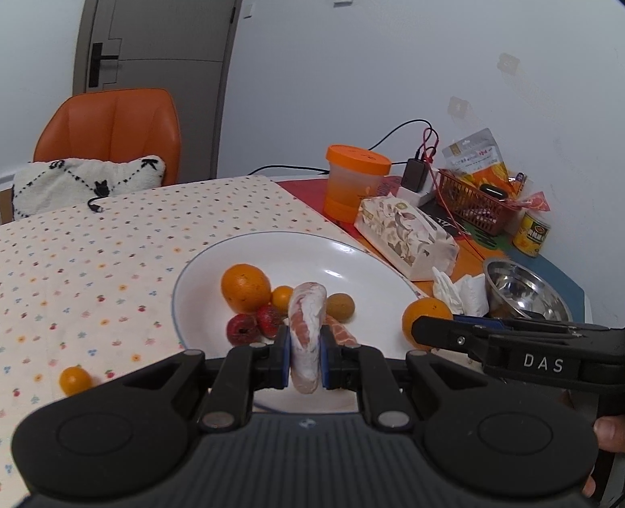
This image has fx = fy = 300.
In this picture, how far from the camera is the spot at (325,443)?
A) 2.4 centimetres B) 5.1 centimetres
B) 5.1 centimetres
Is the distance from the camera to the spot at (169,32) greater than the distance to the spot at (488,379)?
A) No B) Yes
B) Yes
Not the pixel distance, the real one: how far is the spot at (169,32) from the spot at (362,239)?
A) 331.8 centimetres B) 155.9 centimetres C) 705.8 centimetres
B) 155.9 centimetres
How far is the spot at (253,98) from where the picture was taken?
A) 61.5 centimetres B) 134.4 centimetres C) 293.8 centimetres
B) 134.4 centimetres
